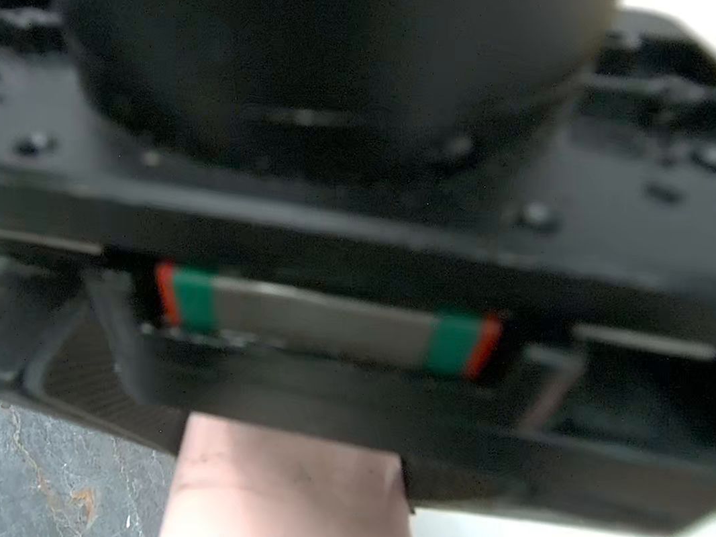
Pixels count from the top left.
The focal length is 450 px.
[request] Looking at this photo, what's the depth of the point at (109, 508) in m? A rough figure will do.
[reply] 0.22 metres
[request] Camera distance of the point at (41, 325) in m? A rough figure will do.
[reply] 0.06 metres
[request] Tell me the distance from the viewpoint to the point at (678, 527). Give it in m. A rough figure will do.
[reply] 0.05 metres
